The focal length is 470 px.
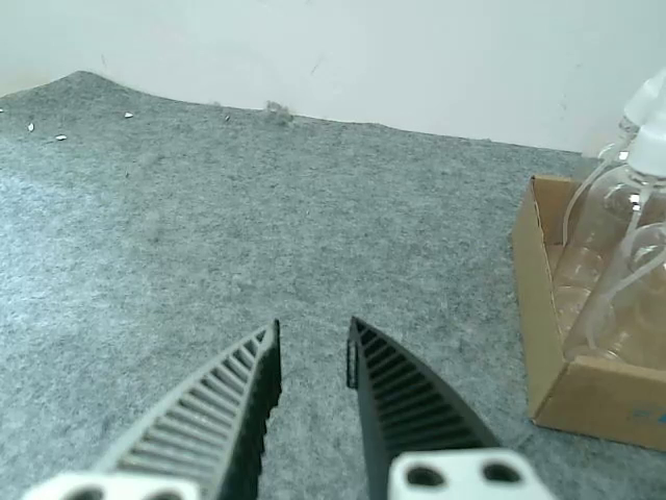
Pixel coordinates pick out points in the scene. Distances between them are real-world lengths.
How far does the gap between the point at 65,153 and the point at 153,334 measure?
257 millimetres

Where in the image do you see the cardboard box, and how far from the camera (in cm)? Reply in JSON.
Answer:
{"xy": [552, 313], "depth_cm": 23.0}

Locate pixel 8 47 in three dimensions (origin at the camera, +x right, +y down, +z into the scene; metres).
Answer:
(-0.382, -0.241, 0.551)

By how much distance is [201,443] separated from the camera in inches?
3.34

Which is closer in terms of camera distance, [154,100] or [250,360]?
[250,360]

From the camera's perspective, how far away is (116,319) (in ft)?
0.941

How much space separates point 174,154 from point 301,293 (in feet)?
0.720

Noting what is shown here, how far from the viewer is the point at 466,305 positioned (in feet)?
0.971

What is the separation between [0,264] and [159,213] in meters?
0.111

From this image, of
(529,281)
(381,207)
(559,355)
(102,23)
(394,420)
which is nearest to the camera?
(394,420)

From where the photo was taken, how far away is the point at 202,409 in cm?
9.4

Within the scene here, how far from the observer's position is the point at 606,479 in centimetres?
21.5

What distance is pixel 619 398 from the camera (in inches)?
8.03

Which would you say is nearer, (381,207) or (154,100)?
(381,207)

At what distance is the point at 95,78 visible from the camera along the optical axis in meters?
0.536

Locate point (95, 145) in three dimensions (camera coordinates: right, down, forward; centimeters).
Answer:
(-22.7, -10.2, 45.0)

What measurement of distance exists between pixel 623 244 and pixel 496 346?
0.281 feet

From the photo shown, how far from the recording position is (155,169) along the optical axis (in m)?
0.420
